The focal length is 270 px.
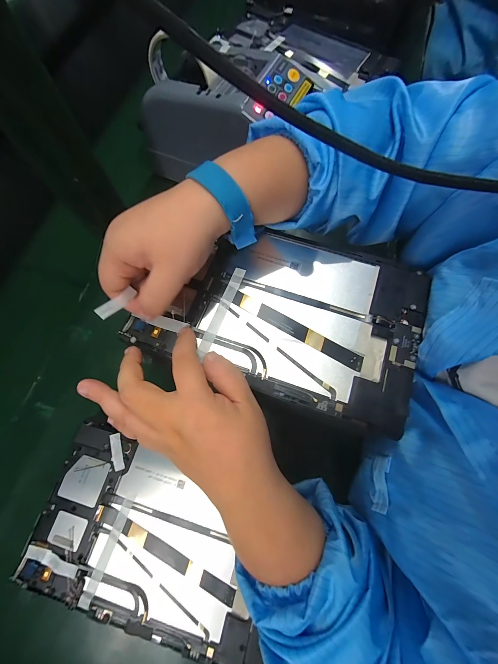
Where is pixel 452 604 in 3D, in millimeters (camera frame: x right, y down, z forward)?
(111, 149, 150)

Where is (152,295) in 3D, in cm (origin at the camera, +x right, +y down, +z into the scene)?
(-6.6, -2.5, 18.8)

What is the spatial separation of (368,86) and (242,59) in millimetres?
173

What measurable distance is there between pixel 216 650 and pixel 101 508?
6.08 inches

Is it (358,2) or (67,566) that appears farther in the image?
(358,2)

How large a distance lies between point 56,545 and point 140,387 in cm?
20.5

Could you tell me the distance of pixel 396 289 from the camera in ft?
0.785

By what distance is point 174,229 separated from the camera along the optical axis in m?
0.180

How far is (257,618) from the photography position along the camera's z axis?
18.0 centimetres

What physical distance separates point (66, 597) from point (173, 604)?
96 millimetres

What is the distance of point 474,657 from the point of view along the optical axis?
133 mm

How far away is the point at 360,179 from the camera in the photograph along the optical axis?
219mm

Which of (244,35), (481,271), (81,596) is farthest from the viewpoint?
(244,35)

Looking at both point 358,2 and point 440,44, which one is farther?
point 440,44

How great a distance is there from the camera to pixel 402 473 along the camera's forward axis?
20.0 cm

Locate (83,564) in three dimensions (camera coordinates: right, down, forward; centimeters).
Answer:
(-15.2, 21.4, 25.2)

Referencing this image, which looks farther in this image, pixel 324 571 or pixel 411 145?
pixel 411 145

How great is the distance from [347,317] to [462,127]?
0.496 feet

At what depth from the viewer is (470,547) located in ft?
0.496

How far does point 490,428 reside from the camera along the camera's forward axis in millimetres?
165

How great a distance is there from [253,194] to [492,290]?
175mm

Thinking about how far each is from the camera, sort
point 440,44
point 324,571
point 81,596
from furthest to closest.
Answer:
point 440,44, point 81,596, point 324,571

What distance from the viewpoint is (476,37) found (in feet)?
2.773
